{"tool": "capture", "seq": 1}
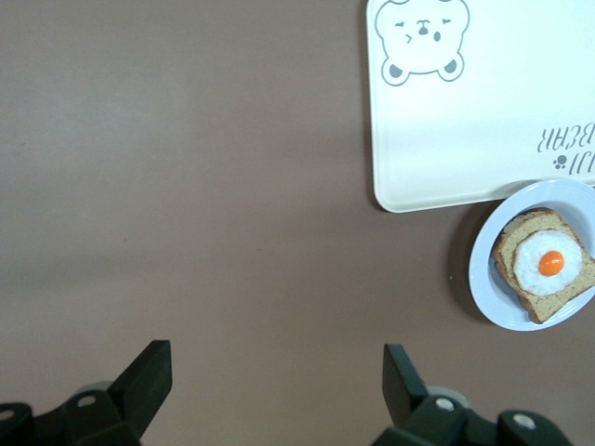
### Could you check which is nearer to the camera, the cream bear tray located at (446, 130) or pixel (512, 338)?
the cream bear tray located at (446, 130)

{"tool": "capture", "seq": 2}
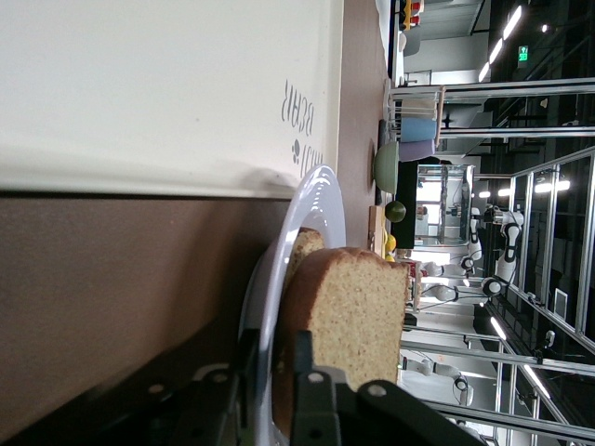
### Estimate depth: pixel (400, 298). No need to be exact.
about 271mm

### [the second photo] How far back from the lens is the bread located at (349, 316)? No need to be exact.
about 201mm

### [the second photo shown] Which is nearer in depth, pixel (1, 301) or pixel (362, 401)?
pixel (1, 301)

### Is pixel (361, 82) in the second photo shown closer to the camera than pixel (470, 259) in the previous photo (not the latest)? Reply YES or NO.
NO

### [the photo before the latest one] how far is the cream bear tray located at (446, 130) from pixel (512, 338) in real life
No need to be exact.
about 347mm

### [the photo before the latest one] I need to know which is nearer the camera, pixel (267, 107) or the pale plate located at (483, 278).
pixel (267, 107)

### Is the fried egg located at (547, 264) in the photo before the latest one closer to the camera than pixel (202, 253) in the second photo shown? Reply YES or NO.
NO

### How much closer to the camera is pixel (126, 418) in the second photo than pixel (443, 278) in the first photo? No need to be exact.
416mm

